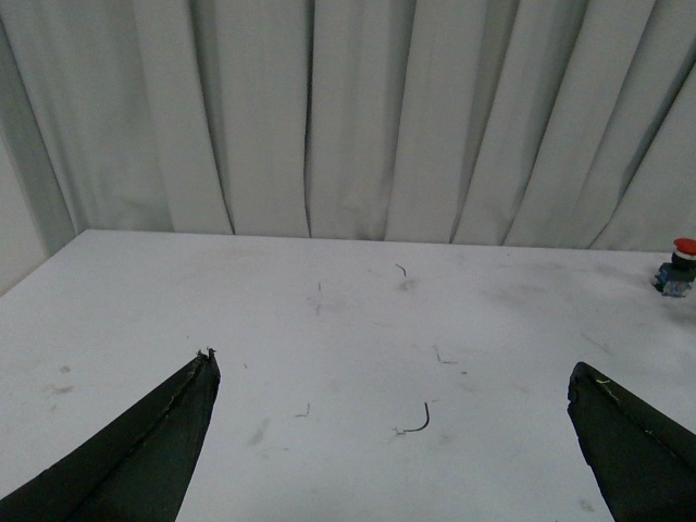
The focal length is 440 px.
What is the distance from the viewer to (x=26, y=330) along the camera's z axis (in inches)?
19.42

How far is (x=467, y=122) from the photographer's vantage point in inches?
22.33

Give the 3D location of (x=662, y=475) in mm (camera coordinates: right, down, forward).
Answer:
(54, 36, 74)

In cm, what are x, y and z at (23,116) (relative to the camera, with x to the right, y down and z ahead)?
(-43.0, -19.9, 56.8)

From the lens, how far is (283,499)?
0.331 metres

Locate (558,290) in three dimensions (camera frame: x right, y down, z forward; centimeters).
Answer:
(29.2, 3.3, 60.0)

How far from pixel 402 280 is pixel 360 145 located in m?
0.195

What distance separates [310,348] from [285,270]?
0.165 m

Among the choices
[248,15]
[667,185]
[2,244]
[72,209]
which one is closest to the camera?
[248,15]

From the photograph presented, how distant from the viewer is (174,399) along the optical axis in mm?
81

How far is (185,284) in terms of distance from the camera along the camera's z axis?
0.578 metres

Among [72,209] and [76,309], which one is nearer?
[76,309]

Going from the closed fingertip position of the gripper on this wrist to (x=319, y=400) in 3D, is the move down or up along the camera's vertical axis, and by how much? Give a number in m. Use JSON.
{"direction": "down", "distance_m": 0.107}

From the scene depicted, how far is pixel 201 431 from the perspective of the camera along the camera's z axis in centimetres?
9.3

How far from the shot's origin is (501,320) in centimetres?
53.8

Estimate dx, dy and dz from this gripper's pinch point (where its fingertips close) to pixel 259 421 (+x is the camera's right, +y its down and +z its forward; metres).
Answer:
(-0.090, 0.119, 0.291)

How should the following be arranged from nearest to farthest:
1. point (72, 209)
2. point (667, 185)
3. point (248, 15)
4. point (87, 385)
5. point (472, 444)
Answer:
point (472, 444) < point (87, 385) < point (248, 15) < point (667, 185) < point (72, 209)

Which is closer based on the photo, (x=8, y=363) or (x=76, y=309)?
(x=8, y=363)

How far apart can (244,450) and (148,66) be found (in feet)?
1.548

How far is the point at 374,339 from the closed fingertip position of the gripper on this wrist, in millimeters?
402

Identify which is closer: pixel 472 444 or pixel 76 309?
pixel 472 444

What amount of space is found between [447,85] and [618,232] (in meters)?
0.373

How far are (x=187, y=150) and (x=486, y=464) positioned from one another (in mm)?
531

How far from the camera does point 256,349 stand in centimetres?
47.7

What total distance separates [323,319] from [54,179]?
1.493 feet

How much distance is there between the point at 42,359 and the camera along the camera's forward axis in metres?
0.452

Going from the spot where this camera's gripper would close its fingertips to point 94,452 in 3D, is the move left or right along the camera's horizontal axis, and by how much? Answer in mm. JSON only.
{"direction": "left", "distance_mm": 49}
